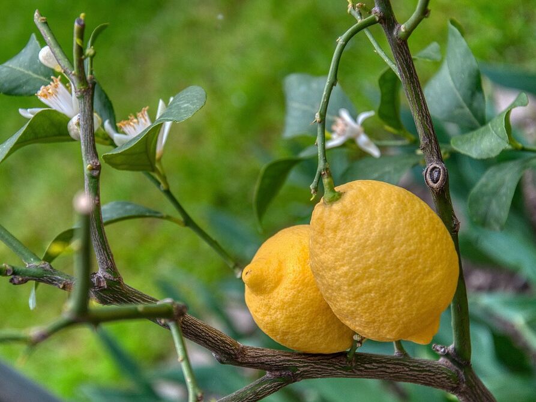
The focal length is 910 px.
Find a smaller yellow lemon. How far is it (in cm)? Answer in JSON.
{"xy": [291, 296], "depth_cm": 42.0}
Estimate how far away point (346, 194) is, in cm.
39.9
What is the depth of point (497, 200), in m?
0.515
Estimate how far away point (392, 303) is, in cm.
39.2
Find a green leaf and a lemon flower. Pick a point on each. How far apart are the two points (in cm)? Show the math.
Green leaf: at (108, 218), depth ≈ 50.2 cm
Lemon flower: at (60, 105), depth ≈ 47.5 cm
Offset in the image plane ≈ 6.3 cm
Depth offset = 50.2 − 47.5 = 2.7 cm
Distance = √(offset in the image plane² + depth offset²) = √(6.3² + 2.7²) = 6.9 cm
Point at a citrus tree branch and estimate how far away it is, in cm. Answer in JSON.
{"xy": [86, 138], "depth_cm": 41.2}
